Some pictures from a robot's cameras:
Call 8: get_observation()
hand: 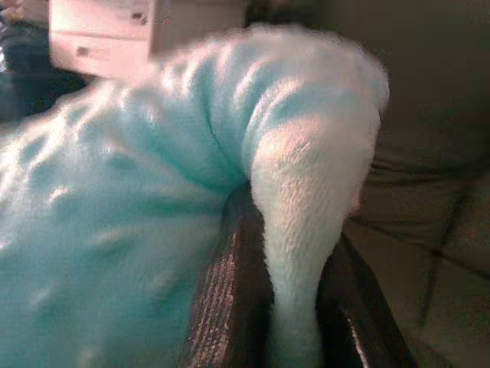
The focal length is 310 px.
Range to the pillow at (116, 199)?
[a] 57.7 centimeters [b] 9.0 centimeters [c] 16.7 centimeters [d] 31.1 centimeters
b
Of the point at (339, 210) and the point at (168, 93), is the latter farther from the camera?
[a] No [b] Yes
b
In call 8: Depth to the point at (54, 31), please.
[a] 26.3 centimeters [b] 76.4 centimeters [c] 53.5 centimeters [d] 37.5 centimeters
b
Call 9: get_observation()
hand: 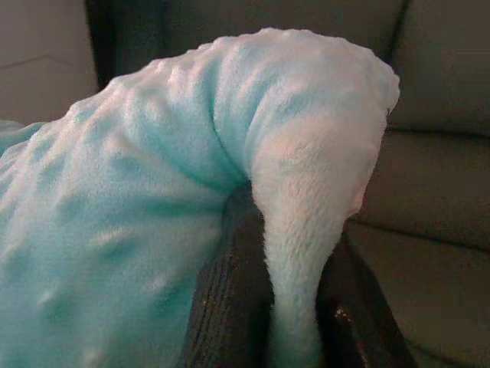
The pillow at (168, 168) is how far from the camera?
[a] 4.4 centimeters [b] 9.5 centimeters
b
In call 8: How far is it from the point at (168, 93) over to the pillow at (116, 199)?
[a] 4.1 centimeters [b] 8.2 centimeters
a
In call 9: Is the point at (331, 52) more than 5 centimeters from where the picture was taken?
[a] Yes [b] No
a
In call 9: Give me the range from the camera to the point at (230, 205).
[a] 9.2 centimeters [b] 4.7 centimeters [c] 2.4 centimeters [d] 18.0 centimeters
a
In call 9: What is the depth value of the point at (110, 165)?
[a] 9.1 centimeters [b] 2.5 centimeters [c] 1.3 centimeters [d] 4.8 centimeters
a
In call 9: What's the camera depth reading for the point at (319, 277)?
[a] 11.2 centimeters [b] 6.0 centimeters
b
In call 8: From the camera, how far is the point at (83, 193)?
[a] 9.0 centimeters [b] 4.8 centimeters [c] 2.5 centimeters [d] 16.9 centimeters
a
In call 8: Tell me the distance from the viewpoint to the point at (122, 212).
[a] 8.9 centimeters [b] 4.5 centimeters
a
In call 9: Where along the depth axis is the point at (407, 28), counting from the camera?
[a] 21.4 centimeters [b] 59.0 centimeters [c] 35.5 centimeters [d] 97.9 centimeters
b
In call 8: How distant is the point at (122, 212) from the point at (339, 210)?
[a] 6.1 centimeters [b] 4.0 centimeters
a
